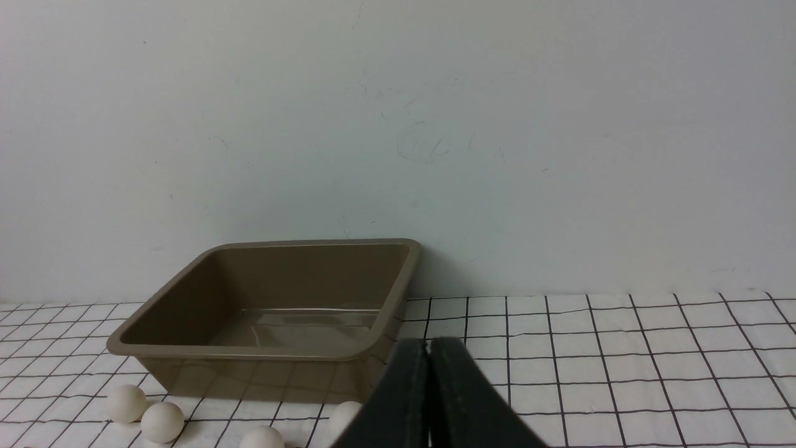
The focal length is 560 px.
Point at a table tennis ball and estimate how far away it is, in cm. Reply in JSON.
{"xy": [125, 402], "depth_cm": 60.8}
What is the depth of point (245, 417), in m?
0.594
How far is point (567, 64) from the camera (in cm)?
57.7
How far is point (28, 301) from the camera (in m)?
0.900
